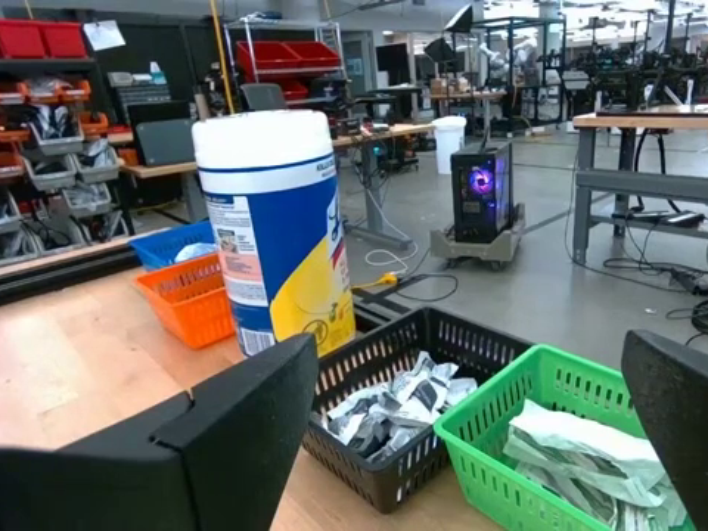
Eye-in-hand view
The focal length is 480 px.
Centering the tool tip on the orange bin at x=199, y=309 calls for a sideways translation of 0.22 meters left.
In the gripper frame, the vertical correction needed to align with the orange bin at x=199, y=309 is 0.14 meters down.
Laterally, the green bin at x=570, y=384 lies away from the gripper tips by 0.09 meters right.
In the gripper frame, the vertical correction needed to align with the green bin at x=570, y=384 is 0.13 meters down.
